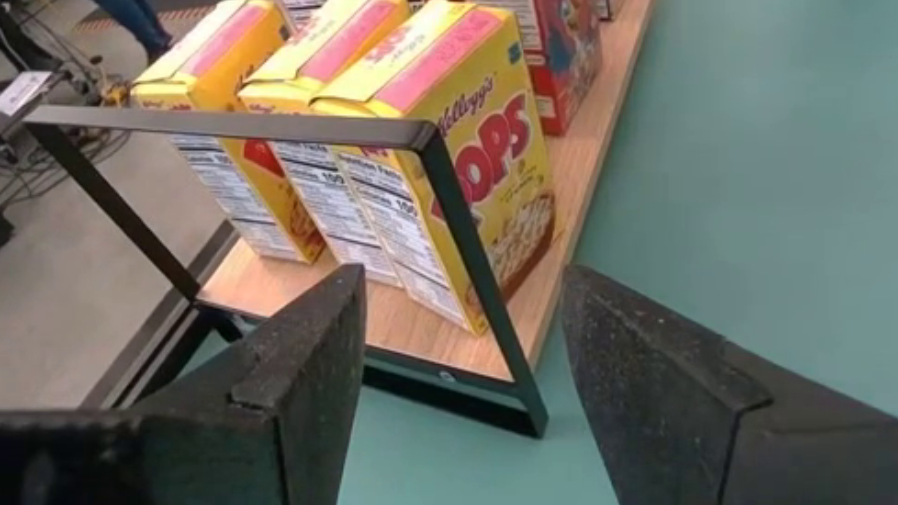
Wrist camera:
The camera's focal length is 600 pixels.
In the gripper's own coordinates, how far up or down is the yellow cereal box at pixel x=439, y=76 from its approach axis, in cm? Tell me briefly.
About 2.2 cm up.
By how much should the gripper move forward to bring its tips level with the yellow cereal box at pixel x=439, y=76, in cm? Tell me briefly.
10.1 cm from the fingertips.
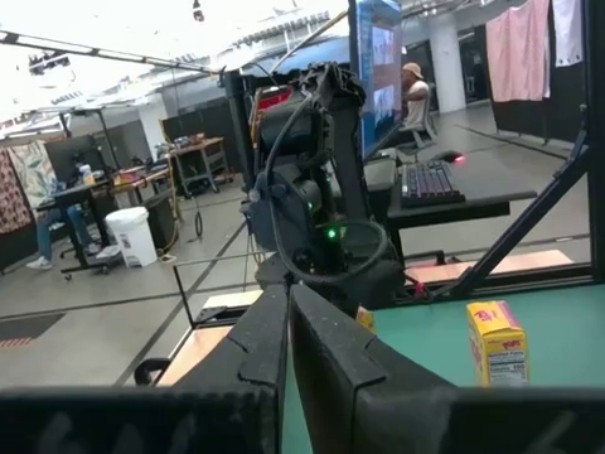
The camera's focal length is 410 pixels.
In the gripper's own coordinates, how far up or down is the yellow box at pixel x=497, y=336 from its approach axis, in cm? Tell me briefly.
About 19.4 cm down.
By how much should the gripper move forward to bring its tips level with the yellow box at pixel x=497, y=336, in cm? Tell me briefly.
26.8 cm from the fingertips.
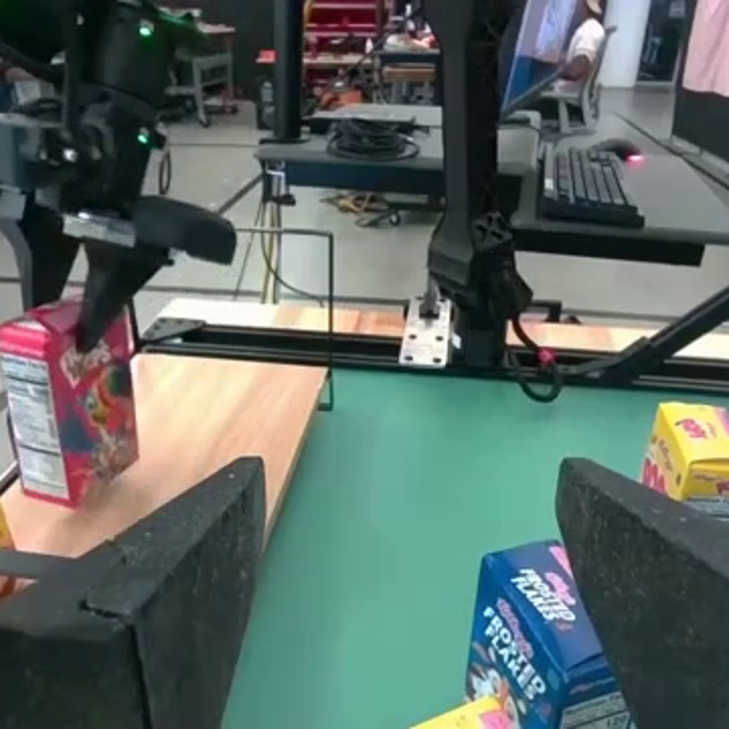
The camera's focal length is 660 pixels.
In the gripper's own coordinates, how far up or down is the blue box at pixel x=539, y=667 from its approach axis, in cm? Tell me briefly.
About 15.7 cm down.
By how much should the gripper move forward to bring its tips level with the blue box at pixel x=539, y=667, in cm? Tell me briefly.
12.1 cm from the fingertips.
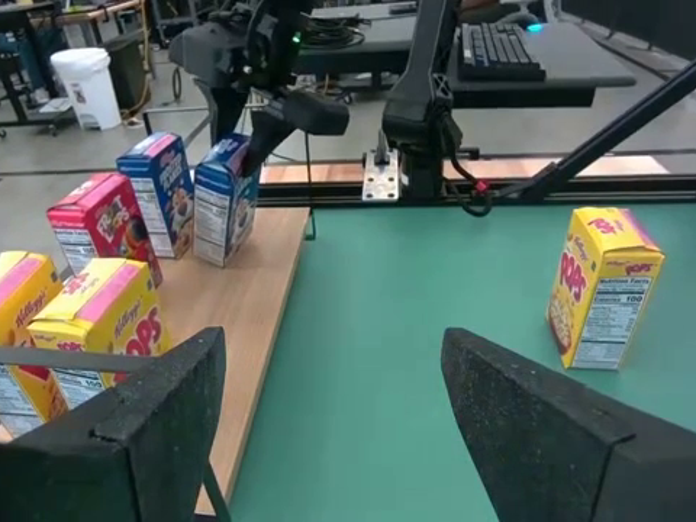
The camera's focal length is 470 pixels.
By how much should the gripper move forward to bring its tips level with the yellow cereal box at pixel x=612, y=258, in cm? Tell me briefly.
22.9 cm from the fingertips.
